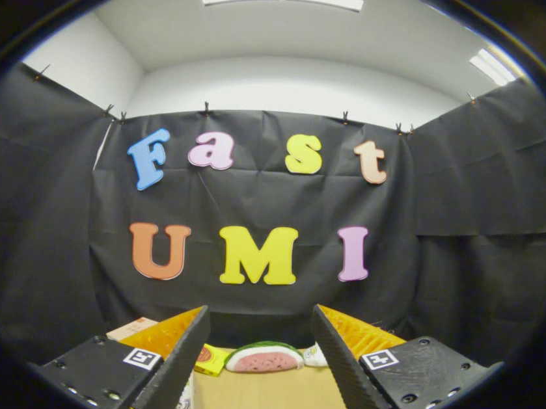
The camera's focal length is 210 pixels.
> hey which is further back, the watermelon-slice toy at (263,357) or the surface at (194,189)
The surface at (194,189)
> Is the separation between the surface at (308,182) and the camera under 50 inches? Return a boolean.
True
> what is distance of the surface at (388,192) to the camera
(Unit: inches)
About 41.5 inches
